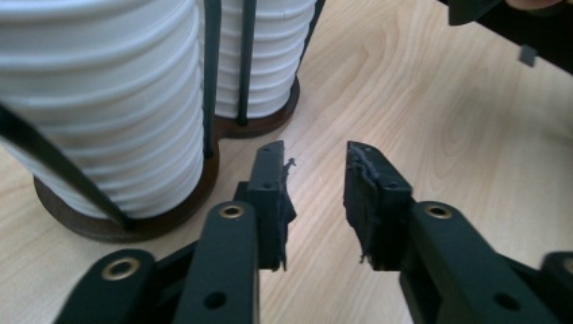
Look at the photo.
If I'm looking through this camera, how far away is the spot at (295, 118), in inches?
Somewhere near 9.8 inches.

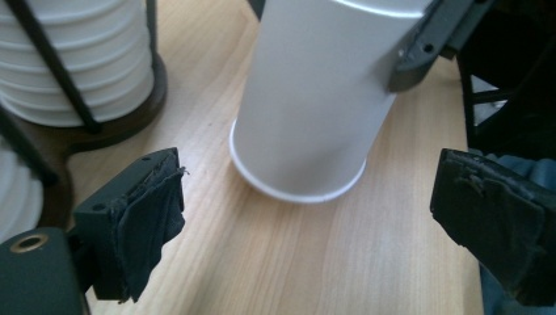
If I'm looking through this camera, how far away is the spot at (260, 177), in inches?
Somewhere near 6.6 inches.

